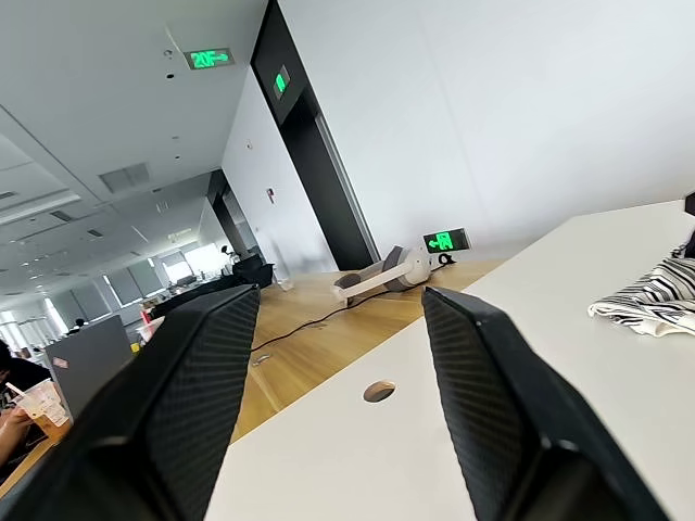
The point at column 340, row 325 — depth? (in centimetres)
About 80.9 centimetres.
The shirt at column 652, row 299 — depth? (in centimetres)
About 39.8 centimetres.
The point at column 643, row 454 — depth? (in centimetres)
About 24.0 centimetres.
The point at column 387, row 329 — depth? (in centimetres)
About 67.2 centimetres.
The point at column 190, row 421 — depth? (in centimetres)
About 6.4 centimetres.
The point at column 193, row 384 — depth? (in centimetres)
About 6.5 centimetres.
